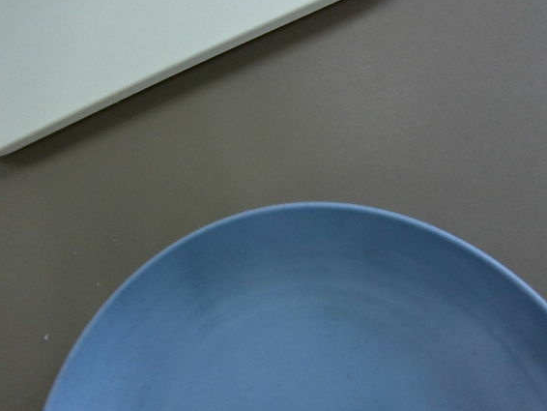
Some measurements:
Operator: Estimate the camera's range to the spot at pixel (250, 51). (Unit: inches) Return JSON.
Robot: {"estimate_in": 10.4}
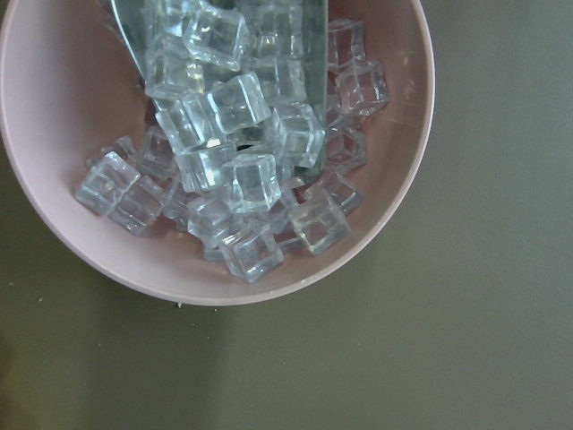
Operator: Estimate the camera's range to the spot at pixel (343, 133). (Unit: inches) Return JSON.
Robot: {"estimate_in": 9.3}
